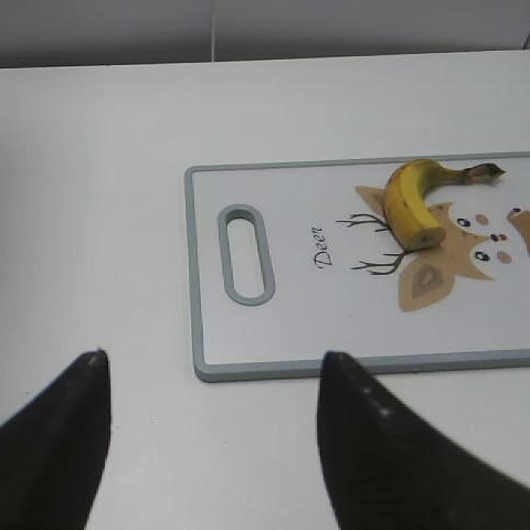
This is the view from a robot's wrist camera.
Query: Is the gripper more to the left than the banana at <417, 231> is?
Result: yes
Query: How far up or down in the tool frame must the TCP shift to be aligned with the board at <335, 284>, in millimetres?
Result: The gripper should go 107 millimetres down.
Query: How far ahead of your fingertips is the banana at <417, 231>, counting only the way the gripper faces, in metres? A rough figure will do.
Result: The banana at <417, 231>: 0.31 metres.
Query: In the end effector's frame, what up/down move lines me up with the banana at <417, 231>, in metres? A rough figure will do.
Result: You'd move 0.07 metres down.
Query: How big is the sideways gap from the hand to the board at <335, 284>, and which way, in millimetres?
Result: Looks like 102 millimetres to the right.
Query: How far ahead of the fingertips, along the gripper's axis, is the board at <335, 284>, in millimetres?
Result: The board at <335, 284>: 296 millimetres.
